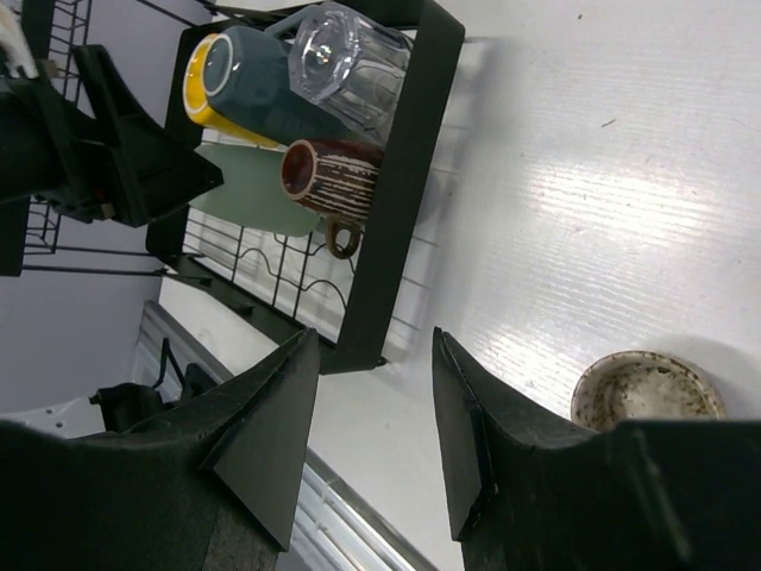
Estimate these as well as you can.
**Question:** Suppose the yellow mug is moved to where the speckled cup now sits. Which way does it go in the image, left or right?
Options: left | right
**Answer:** right

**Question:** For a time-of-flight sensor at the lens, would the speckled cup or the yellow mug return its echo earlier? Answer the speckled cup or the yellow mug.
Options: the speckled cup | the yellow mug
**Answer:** the speckled cup

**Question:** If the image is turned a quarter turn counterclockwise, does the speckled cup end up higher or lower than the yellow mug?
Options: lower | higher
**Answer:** higher

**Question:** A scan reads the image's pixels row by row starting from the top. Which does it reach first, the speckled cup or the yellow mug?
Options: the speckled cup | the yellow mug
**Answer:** the yellow mug

